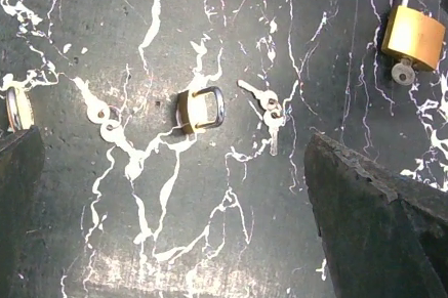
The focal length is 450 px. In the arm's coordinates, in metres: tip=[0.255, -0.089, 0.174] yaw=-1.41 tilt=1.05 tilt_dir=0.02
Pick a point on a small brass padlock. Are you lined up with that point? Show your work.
Small brass padlock: pixel (413, 32)
Spot straight below the gripper: (115, 148)
Gap right in the picture ≈ 0.231 m
Gap up in the picture ≈ 0.093 m
Picture right, in the arm's axes = (cos(yaw), sin(yaw)) = (cos(-1.41), sin(-1.41)) = (0.160, -0.987)
Picture up, in the arm's axes = (-sin(yaw), cos(yaw)) = (0.987, 0.160)
Move = gap right · picture right + gap up · picture up = 0.231 · (0.160, -0.987) + 0.093 · (0.987, 0.160) = (0.129, -0.213) m
Goal = tip + move = (0.255, -0.089) + (0.129, -0.213) = (0.384, -0.302) m
Distance to move = √(0.129² + (-0.213)²) = 0.249 m
Lined up (within 0.02 m)? 0.249 ≥ 0.02, so no
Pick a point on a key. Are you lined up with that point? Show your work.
Key: pixel (274, 118)
Spot straight below the gripper: (115, 148)
Gap right in the picture ≈ 0.116 m
Gap up in the picture ≈ 0.024 m
Picture right, in the arm's axes = (cos(yaw), sin(yaw)) = (cos(-1.41), sin(-1.41)) = (0.160, -0.987)
Picture up, in the arm's axes = (-sin(yaw), cos(yaw)) = (0.987, 0.160)
Move = gap right · picture right + gap up · picture up = 0.116 · (0.160, -0.987) + 0.024 · (0.987, 0.160) = (0.042, -0.111) m
Goal = tip + move = (0.255, -0.089) + (0.042, -0.111) = (0.297, -0.200) m
Distance to move = √(0.042² + (-0.111)²) = 0.119 m
Lined up (within 0.02 m)? 0.119 ≥ 0.02, so no
